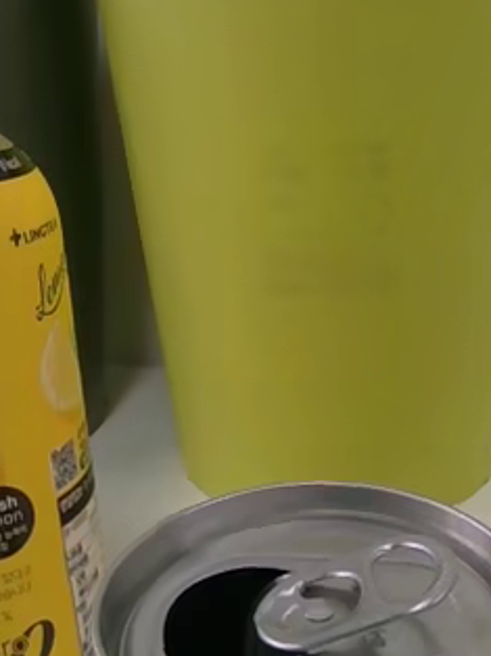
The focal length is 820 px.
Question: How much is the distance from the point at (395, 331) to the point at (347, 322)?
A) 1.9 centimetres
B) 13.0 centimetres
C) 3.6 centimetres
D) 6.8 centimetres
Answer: A

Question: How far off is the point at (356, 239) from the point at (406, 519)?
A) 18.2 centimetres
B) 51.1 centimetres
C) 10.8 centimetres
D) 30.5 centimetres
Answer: A

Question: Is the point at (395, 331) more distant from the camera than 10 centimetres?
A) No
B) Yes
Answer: B

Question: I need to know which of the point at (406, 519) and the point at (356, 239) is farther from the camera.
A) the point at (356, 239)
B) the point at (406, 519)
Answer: A

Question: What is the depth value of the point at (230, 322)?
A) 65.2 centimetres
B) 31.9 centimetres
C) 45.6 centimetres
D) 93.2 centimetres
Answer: B

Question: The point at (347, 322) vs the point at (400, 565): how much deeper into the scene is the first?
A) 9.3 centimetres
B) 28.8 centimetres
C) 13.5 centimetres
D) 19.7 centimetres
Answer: D

